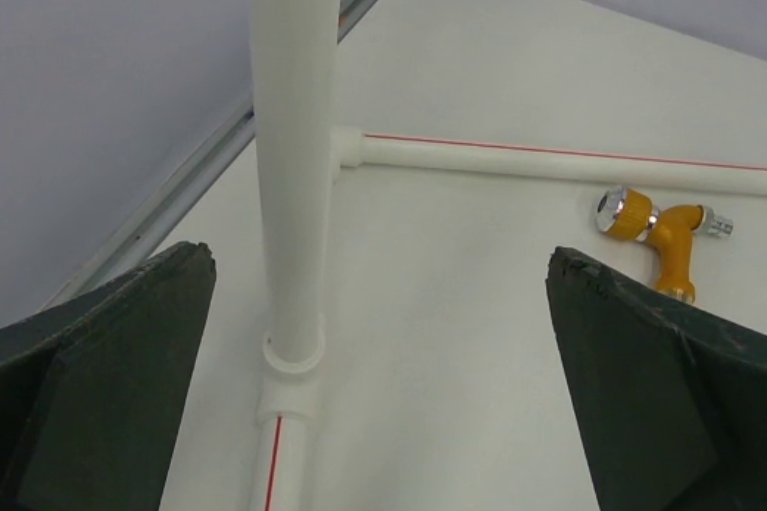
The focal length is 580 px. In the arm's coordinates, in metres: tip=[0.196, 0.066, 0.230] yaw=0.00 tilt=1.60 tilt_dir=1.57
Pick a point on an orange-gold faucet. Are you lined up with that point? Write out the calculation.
Orange-gold faucet: pixel (655, 233)
Spot straight below the gripper: (339, 490)
Gap right in the image ≈ 0.224 m
Gap up in the image ≈ 0.173 m
Image right, in the arm's axes = (cos(yaw), sin(yaw)) = (cos(0.00), sin(0.00)) = (1.000, 0.000)
Image up, in the arm's axes = (-sin(yaw), cos(yaw)) = (0.000, 1.000)
Move = gap right * image right + gap up * image up = 0.224 * (1.000, 0.000) + 0.173 * (0.000, 1.000) = (0.224, 0.173) m
New position = tip + move = (0.196, 0.066) + (0.224, 0.173) = (0.420, 0.239) m
Length of the move = sqrt(0.224^2 + 0.173^2) = 0.283 m
Lined up (within 0.02 m)? 0.283 >= 0.02, so no
